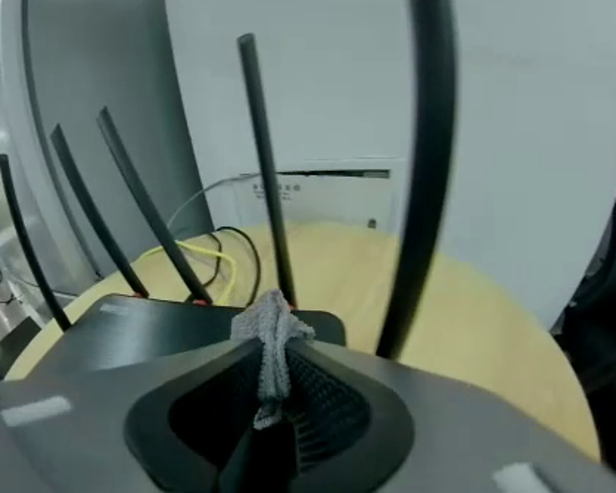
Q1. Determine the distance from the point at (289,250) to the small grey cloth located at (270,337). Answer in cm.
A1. 21

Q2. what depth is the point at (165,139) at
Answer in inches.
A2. 19

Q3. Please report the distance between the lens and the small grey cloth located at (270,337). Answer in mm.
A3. 104

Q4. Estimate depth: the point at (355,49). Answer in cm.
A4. 25

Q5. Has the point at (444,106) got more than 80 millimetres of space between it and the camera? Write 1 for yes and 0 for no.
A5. 0

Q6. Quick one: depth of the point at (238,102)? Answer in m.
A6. 0.33

